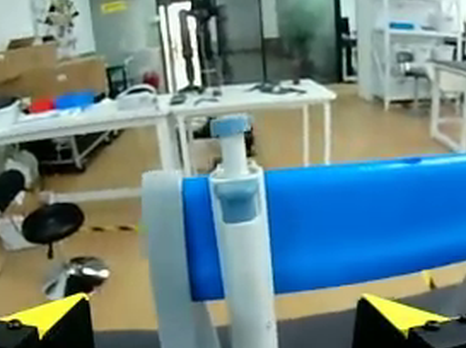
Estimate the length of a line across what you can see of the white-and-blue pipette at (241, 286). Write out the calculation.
Real size ≈ 2.3 cm
Edges: (223, 288), (272, 283)
Size in the image = √((272 − 223)² + (288 − 283)²) = 49 px
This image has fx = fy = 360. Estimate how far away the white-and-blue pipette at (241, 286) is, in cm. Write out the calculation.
Distance = focal length × real size ÷ size in the image = 360 × 2.3 ÷ 49 = 16.9 cm
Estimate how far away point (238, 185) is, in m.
0.154
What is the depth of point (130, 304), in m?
1.536
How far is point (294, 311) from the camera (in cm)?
141.4
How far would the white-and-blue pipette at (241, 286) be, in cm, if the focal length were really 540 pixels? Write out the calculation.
Distance = focal length × real size ÷ size in the image = 540 × 2.3 ÷ 49 = 25.3 cm
